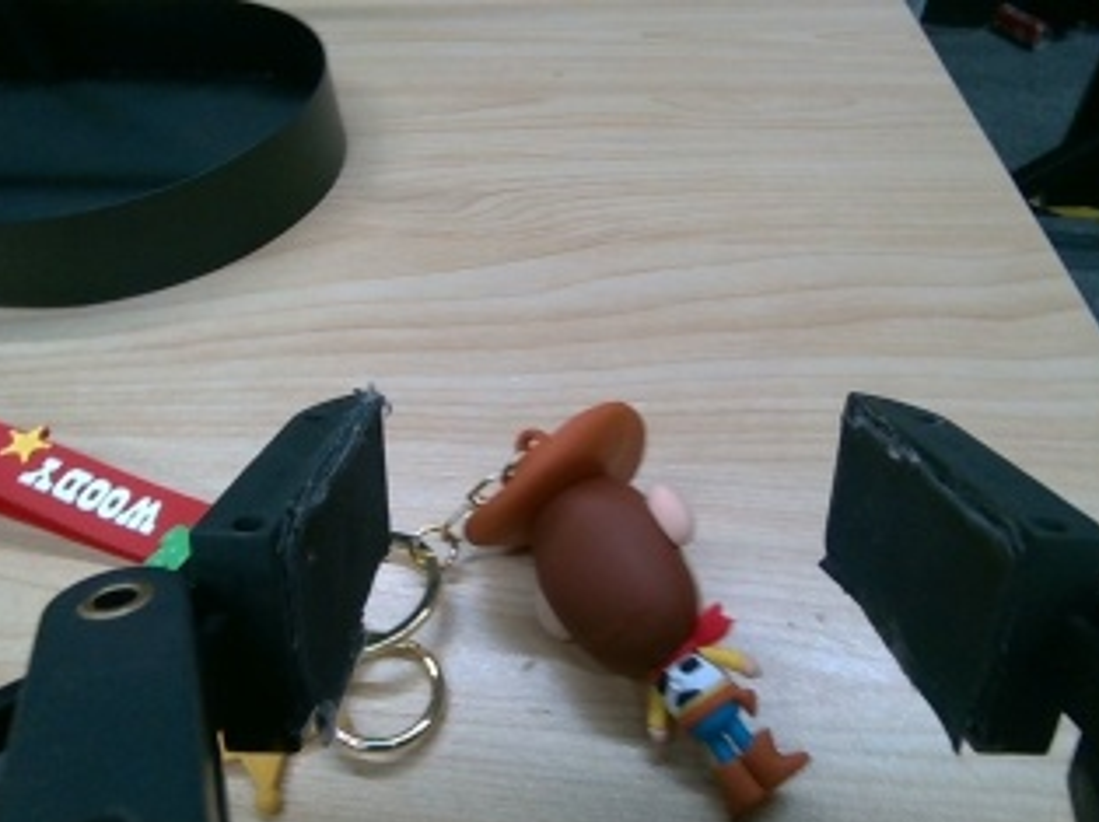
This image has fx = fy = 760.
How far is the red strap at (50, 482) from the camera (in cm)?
16.4
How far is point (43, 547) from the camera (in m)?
0.168
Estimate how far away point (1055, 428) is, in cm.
17.8
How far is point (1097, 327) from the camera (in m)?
0.199
